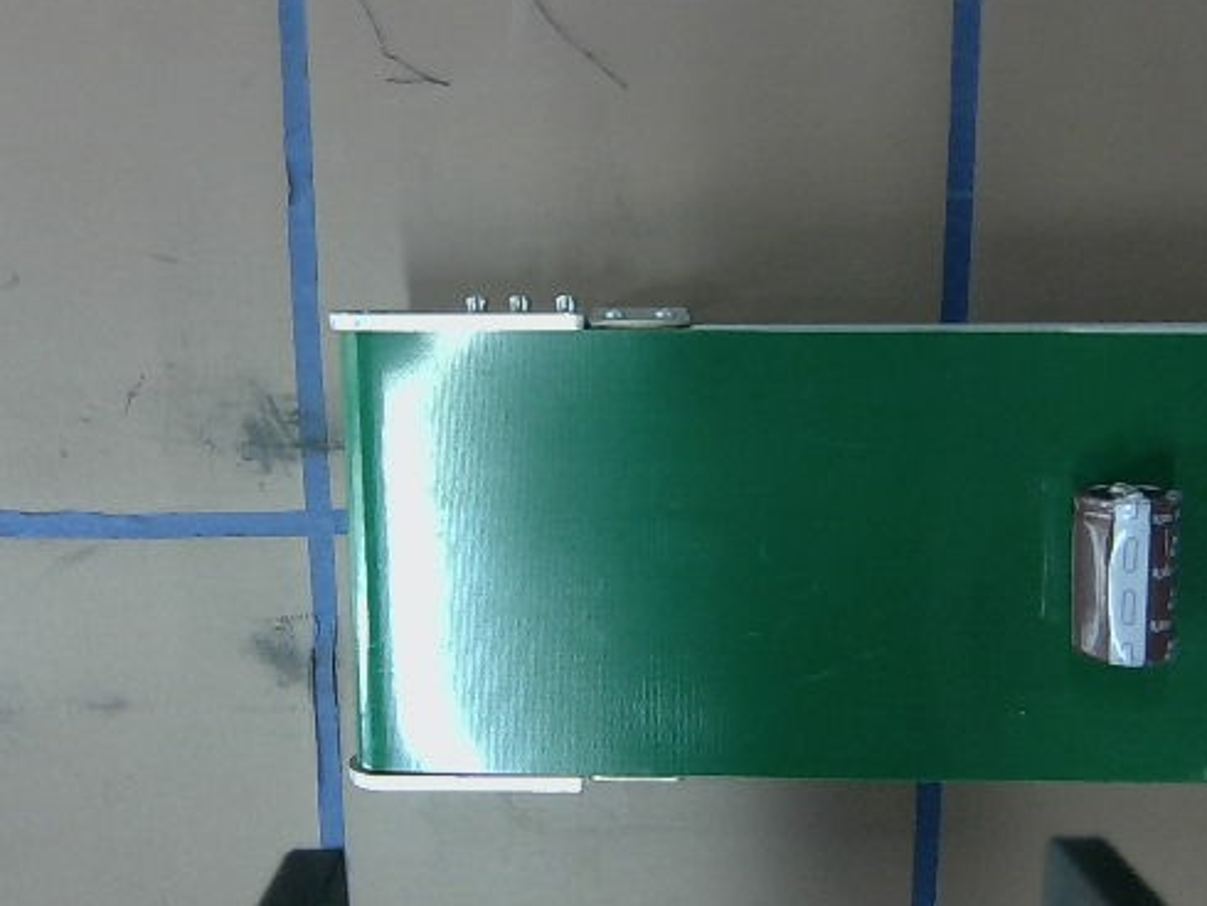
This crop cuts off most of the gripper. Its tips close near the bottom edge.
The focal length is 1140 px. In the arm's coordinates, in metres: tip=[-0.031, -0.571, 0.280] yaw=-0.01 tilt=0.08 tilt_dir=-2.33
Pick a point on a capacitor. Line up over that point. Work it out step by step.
Capacitor: pixel (1124, 525)
Going straight down, the gripper lands at: (671, 530)
Offset right in the picture ≈ 0.136 m
Offset up in the picture ≈ 0.006 m
Picture right, in the arm's axes = (cos(yaw), sin(yaw)) = (cos(-0.01), sin(-0.01)) = (1.000, -0.010)
Picture up, in the arm's axes = (-sin(yaw), cos(yaw)) = (0.010, 1.000)
Move = offset right × picture right + offset up × picture up = 0.136 × (1.000, -0.010) + 0.006 × (0.010, 1.000) = (0.136, 0.005) m
Goal = tip + move = (-0.031, -0.571) + (0.136, 0.005) = (0.105, -0.566) m
Length of the move = √(0.136² + 0.005²) = 0.136 m
Lined up to begin with (within 0.02 m)? 0.136 ≥ 0.02, so no
